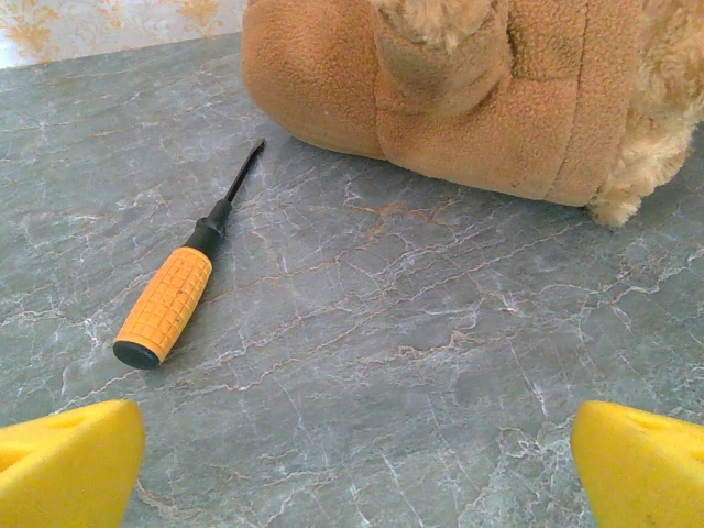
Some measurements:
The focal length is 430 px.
how far to the tan plush toy at column 462, row 99 from gripper tips in each direction
Answer in inches.
Right: 1.6 inches, up: 2.2 inches and forward: 4.3 inches
Sideways, where's the screwdriver at column 165, row 306 compared to the fingertips in inches?
Left: 3.1 inches
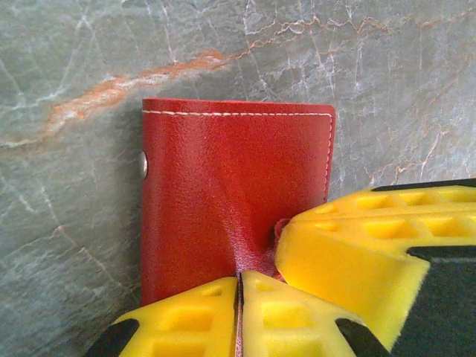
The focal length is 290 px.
how far to the card holder at column 223, row 193 from gripper tips in each direction
Answer in inches.
Left: 0.2 inches, up: 1.3 inches and forward: 0.1 inches
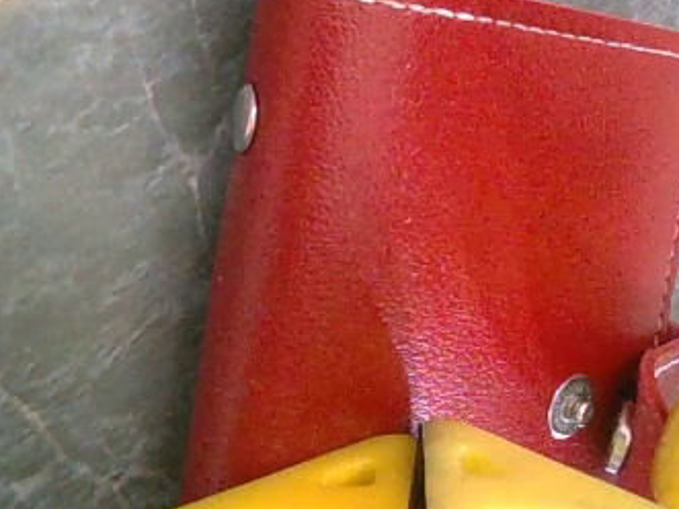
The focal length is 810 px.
how far to the red leather-like folding card holder at column 452, row 228 from gripper tips in each direction
Answer in inches.
Right: 0.2 inches, up: 1.1 inches and forward: 0.3 inches
